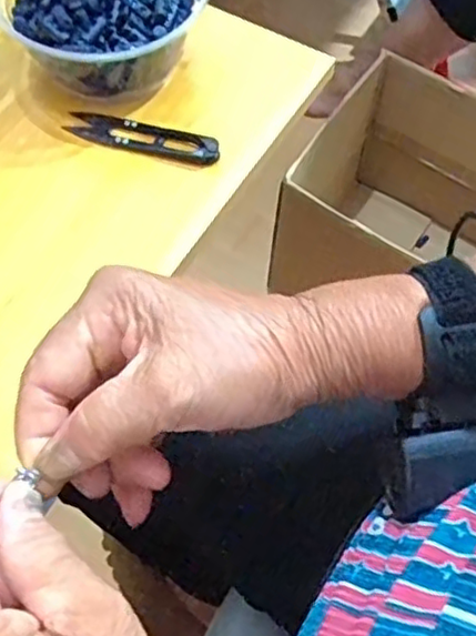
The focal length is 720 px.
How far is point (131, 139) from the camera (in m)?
0.45
